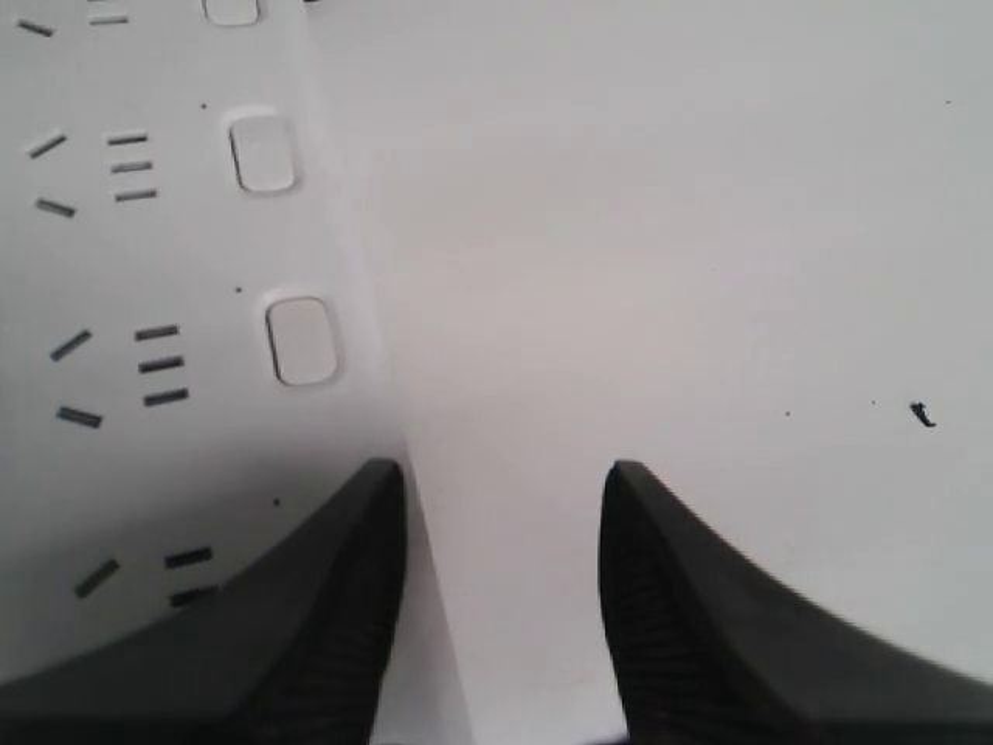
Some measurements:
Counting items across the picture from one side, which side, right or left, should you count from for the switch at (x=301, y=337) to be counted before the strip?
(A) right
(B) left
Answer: A
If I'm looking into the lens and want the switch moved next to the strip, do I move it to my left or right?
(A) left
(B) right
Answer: B
